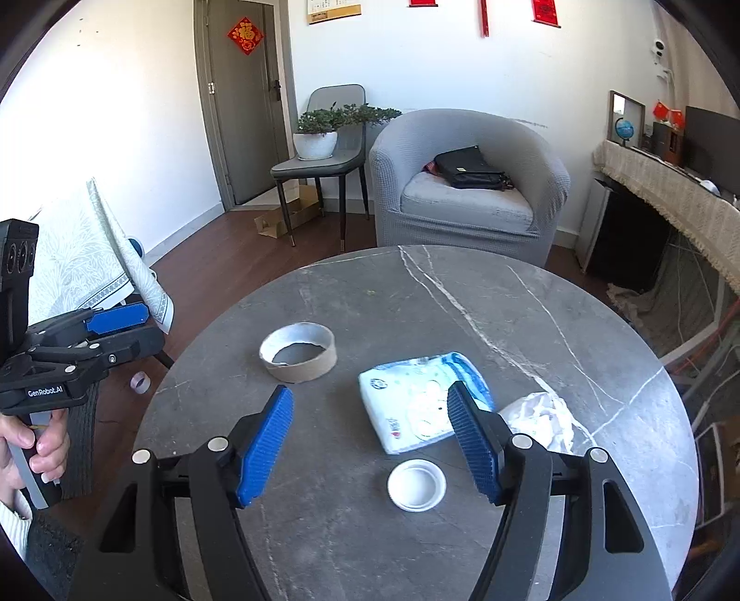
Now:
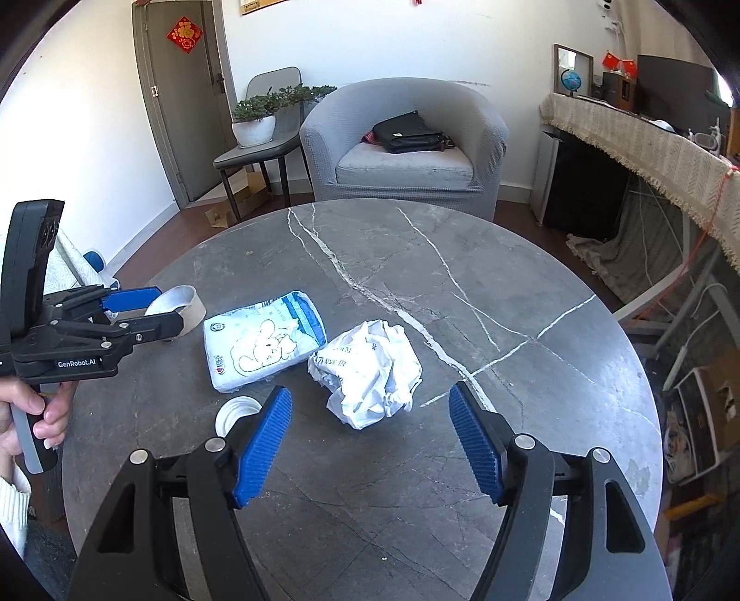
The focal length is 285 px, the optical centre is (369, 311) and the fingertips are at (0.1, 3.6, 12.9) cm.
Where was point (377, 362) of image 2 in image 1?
[551, 431]
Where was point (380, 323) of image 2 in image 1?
[548, 395]
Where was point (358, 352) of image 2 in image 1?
[543, 424]
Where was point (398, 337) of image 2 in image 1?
[563, 409]
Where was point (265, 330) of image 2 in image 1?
[430, 391]
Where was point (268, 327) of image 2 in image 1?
[433, 388]
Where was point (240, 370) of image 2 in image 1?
[419, 434]
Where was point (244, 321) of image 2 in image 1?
[405, 379]
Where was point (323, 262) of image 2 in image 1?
[457, 318]
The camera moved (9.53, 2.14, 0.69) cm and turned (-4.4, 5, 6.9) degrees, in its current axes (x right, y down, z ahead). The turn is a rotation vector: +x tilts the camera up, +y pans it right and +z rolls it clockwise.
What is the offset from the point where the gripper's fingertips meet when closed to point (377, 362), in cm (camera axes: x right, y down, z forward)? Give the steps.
In image 1: (551, 431)
Lens distortion: too large to triangulate
Estimated depth ≈ 13.1 cm
Right of the camera = (x - centre x) * depth / focal length = (377 - 369) * 13.1 / 285 = 0.4 cm
Down from the camera = (y - centre y) * depth / focal length = (362 - 311) * 13.1 / 285 = 2.3 cm
From the fingertips = (right, down, depth) - fingertips = (0.4, 2.3, 13.1) - (0.1, 3.6, 12.9) = (0.3, -1.3, 0.2) cm
Between the fingers? maybe
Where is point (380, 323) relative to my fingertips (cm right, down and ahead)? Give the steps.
In image 1: (548, 395)
Lens distortion: too large to triangulate
Estimated depth ≈ 14.6 cm
Right of the camera = (x - centre x) * depth / focal length = (380 - 369) * 14.6 / 285 = 0.6 cm
Down from the camera = (y - centre y) * depth / focal length = (323 - 311) * 14.6 / 285 = 0.6 cm
From the fingertips = (right, down, depth) - fingertips = (0.6, 0.6, 14.6) - (0.1, 3.6, 12.9) = (0.5, -3.0, 1.7) cm
Between the fingers? no
